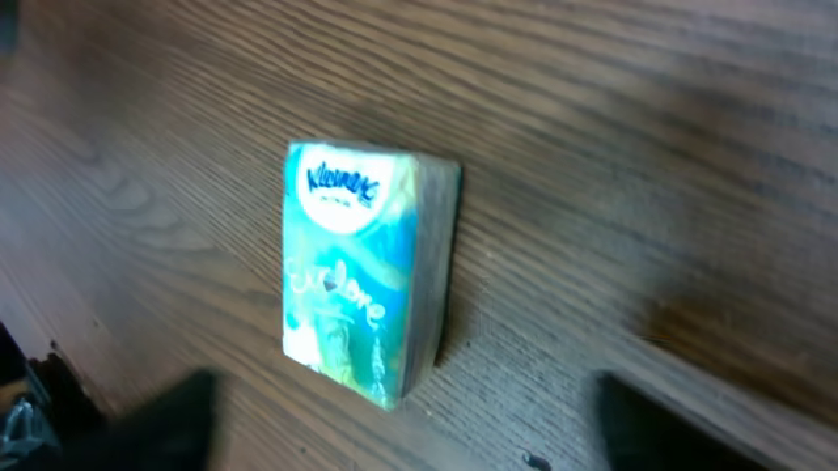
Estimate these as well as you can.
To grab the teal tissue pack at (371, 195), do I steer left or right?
Left
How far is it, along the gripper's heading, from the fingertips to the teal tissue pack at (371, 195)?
About 38 millimeters
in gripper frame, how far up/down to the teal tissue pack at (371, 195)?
Up 32 millimeters
